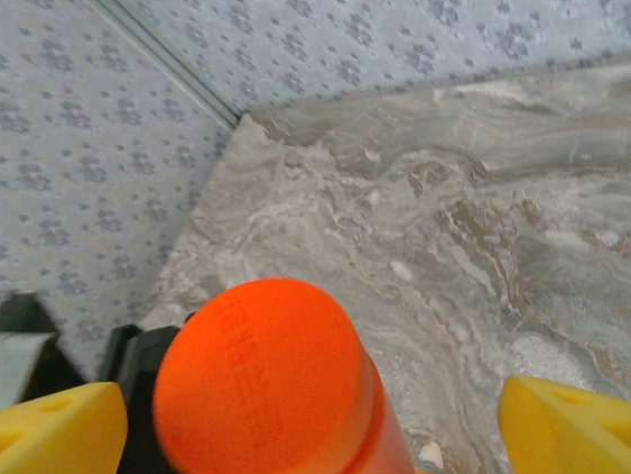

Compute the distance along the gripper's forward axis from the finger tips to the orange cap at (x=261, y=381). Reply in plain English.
The orange cap at (x=261, y=381): 0.2 inches.
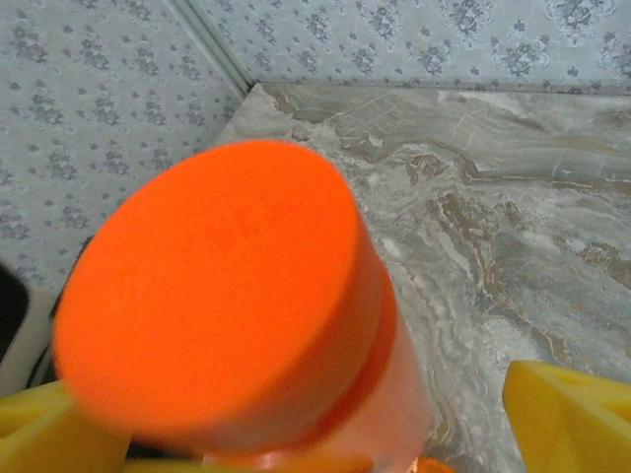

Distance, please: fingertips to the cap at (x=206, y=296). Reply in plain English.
That's about 2.0 inches.
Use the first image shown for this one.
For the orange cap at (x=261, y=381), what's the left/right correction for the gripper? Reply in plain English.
My estimate is 0.4 inches to the left.
